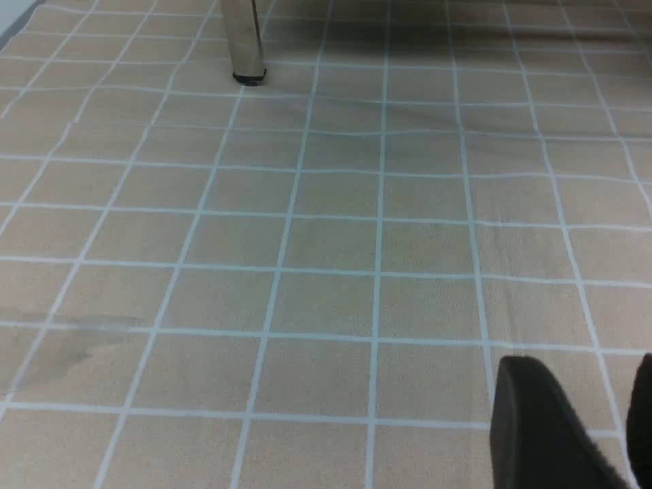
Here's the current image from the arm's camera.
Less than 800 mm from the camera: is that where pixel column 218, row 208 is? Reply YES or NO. YES.
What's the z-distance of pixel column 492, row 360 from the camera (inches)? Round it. 10 in.
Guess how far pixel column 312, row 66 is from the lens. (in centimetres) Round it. 44 cm.
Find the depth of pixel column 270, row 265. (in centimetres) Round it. 30 cm.
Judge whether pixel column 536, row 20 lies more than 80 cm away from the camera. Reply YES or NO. NO.
